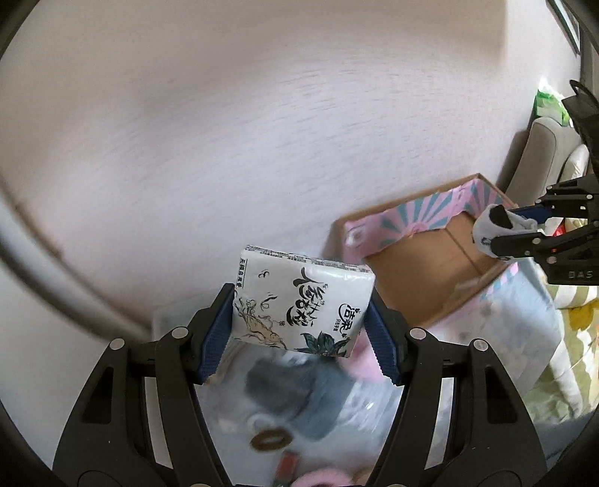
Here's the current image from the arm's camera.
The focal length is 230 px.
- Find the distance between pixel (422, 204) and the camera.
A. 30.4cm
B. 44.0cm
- A
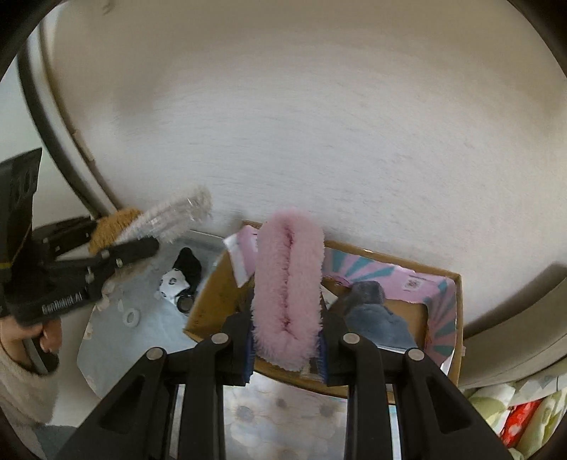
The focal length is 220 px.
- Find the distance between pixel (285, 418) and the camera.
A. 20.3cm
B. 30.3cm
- A
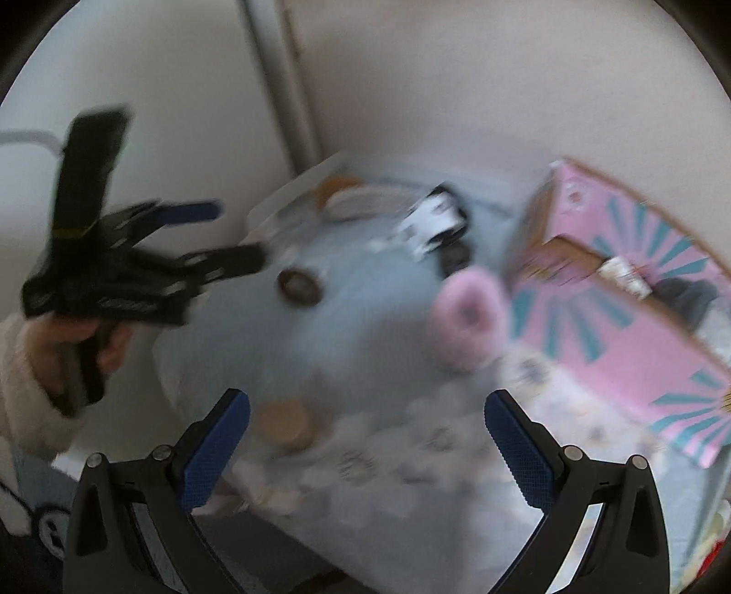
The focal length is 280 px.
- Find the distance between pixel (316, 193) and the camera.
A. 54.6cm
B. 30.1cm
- B
